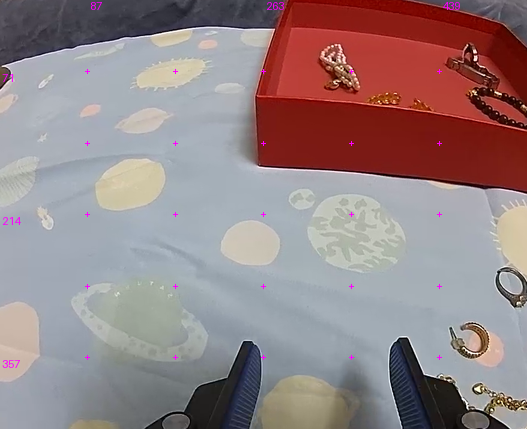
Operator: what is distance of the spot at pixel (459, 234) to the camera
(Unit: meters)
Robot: ~0.189 meters.
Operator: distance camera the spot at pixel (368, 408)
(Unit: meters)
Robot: ~0.131 meters.
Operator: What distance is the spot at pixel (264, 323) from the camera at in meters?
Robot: ~0.158 meters.
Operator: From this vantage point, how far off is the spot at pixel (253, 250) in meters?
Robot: ~0.184 meters.
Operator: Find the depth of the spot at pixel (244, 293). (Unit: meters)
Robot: ~0.168 meters.
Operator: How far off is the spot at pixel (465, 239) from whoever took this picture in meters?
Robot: ~0.186 meters.
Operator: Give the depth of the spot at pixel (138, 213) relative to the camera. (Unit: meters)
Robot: ~0.202 meters.
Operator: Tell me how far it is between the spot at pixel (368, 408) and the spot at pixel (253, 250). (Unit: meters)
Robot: ~0.092 meters.
